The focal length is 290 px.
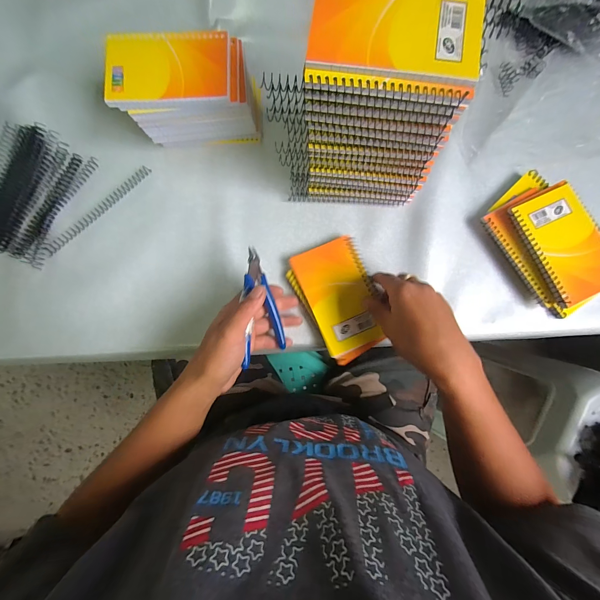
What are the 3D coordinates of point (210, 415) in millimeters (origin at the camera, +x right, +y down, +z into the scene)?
(-142, 185, 456)

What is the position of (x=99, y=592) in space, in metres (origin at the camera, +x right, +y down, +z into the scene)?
(-0.117, 0.170, 0.166)

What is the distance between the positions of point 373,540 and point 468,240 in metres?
0.340

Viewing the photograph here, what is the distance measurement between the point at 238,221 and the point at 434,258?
0.842 feet

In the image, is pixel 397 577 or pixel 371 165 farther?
pixel 371 165

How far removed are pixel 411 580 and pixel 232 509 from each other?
0.384 feet

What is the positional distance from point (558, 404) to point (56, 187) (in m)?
0.959

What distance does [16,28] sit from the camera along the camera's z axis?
1.264 feet

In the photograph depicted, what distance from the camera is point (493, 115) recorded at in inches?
15.16

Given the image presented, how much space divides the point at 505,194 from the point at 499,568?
38.0 centimetres

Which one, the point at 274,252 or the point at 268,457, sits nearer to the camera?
the point at 268,457

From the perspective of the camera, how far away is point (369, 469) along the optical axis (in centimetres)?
24.0

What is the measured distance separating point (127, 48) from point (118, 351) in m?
0.340

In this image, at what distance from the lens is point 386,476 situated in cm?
23.4

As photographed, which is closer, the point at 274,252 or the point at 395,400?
the point at 274,252

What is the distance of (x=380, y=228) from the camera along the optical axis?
1.218ft

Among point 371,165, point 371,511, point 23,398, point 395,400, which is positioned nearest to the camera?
point 371,511

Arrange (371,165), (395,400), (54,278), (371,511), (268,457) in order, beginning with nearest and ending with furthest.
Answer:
1. (371,511)
2. (268,457)
3. (371,165)
4. (54,278)
5. (395,400)

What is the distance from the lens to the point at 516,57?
0.389 metres

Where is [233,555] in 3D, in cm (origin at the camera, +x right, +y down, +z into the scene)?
(-4.0, 15.5, 17.3)

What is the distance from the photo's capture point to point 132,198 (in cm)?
37.8

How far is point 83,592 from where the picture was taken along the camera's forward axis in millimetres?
165

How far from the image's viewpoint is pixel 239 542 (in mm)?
180
